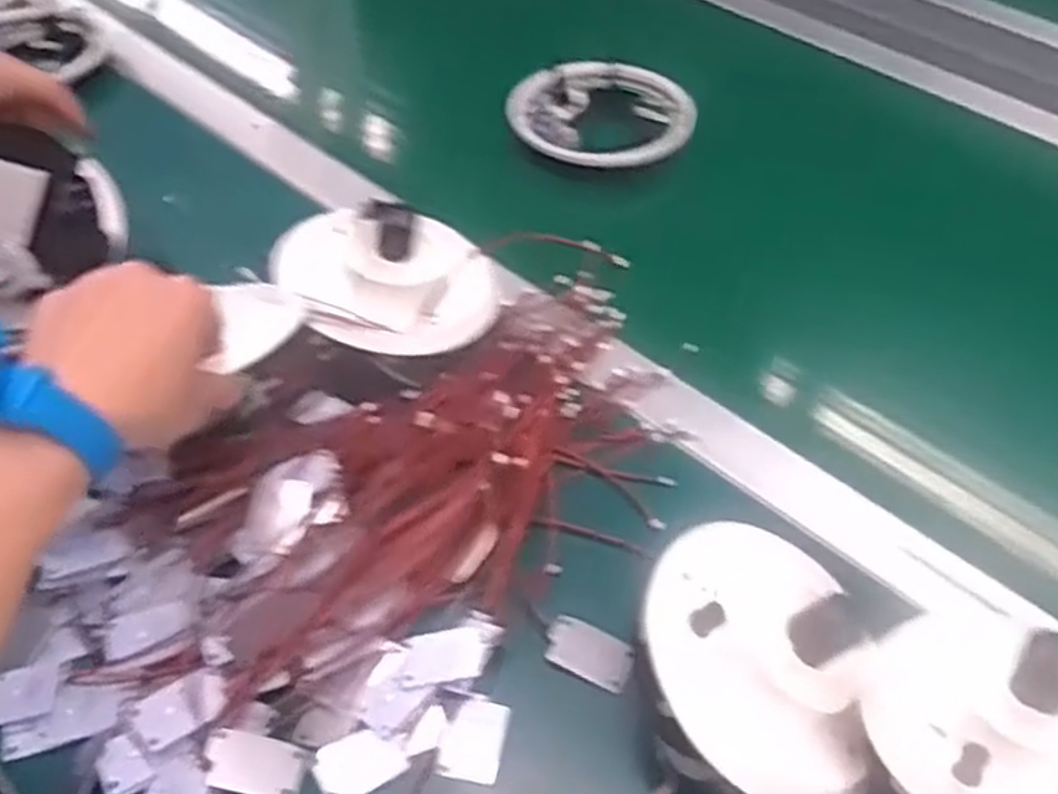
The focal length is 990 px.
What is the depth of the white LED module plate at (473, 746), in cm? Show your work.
Opposite edges: (481, 696), (462, 782)
Actual size ≈ 4.0 cm
Size in pixels = √((481 − 462)² + (782 − 696)²) = 88 px
Distance from the camera = focal length × actual size ÷ size in pixels = 990 × 4.0 ÷ 88 = 45.0 cm
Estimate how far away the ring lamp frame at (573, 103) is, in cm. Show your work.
Opposite edges: (504, 115), (697, 115)
Actual size ≈ 15.0 cm
Size in pixels = 697 − 504 = 193 px
Distance from the camera = focal length × actual size ÷ size in pixels = 990 × 15.0 ÷ 193 = 76.9 cm
